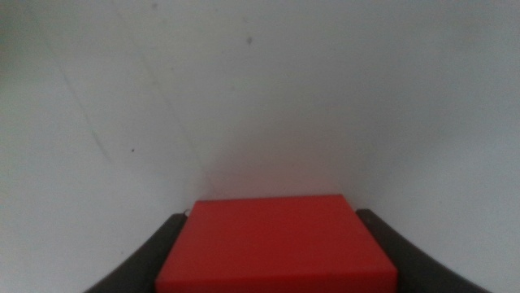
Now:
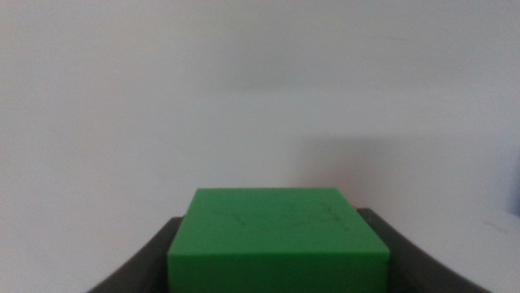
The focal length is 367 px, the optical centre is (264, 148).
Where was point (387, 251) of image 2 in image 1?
on the gripper
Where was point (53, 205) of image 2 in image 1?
out of view
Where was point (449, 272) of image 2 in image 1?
on the gripper
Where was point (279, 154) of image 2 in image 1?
[197, 107]
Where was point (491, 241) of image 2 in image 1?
out of view
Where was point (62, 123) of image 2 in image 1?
out of view
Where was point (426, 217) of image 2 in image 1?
[481, 221]
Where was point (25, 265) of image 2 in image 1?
out of view
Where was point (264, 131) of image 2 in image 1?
[163, 62]
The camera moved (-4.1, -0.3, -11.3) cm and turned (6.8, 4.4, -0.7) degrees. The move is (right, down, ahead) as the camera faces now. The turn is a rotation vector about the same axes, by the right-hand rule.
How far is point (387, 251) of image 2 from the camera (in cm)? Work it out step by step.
Match in image 1: it moves with the camera, so can't triangulate
Estimated depth: about 8.9 cm
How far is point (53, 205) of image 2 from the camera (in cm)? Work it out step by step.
Match in image 1: out of view, so can't triangulate
Estimated depth: about 22.2 cm
